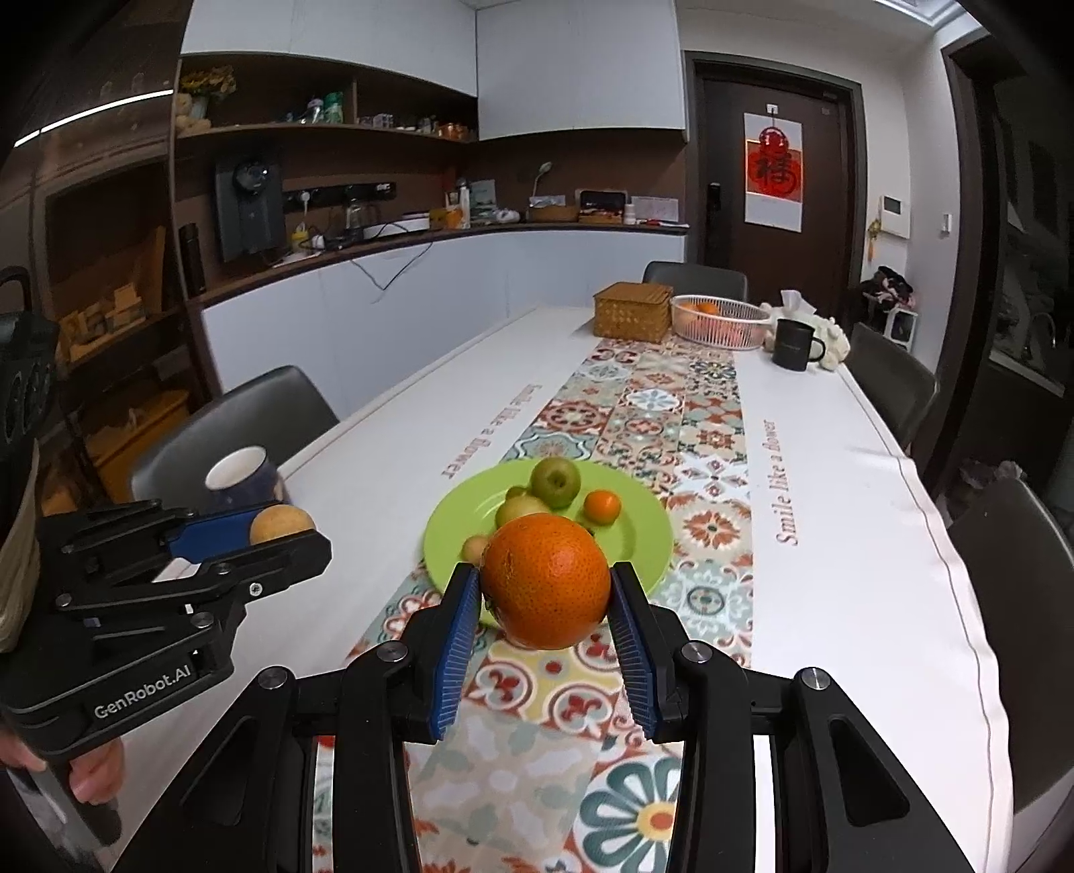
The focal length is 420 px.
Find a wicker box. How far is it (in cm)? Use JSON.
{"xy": [631, 310], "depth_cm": 84.6}
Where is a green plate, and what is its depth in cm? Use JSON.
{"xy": [639, 538], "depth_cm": 35.4}
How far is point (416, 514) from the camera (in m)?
0.413
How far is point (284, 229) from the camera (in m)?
1.086
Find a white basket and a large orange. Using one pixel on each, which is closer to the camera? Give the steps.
White basket: pixel (740, 326), depth ≈ 79.7 cm
Large orange: pixel (546, 580), depth ≈ 9.7 cm
Depths: 9.7 < 79.7
Answer: large orange
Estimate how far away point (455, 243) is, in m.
1.504
